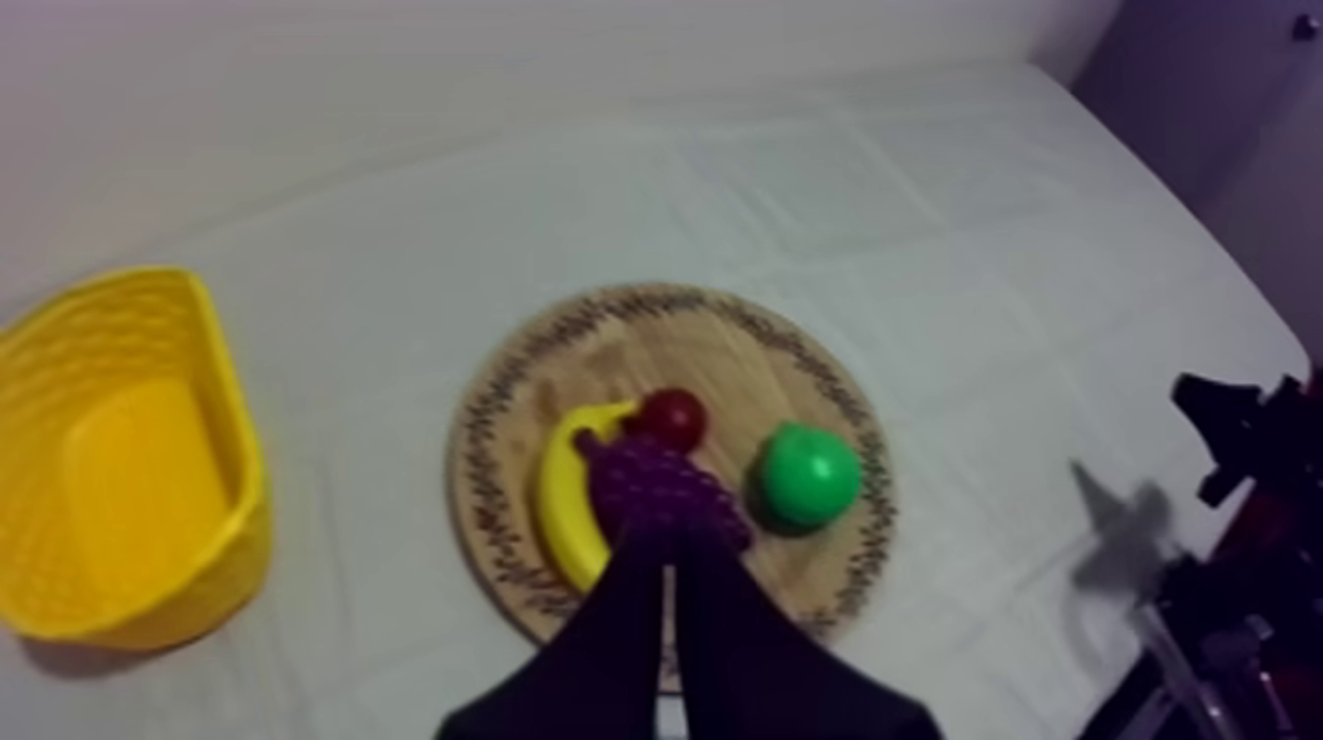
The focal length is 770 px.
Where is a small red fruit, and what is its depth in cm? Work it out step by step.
Pixel: (668, 420)
Opposite edges: (642, 406), (703, 429)
Span in pixels = √((703 - 642)² + (429 - 406)²) = 65 px
Actual span ≈ 4.5 cm
Distance from the camera = focal length × actual span / span in pixels = 770 × 4.5 / 65 = 53.3 cm
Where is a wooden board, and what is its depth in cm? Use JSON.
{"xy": [630, 339], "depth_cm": 60.2}
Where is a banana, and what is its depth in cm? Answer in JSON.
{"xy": [571, 532], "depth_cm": 46.5}
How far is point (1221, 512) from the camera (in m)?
0.650
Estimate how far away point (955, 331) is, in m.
0.702
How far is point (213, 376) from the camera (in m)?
0.451
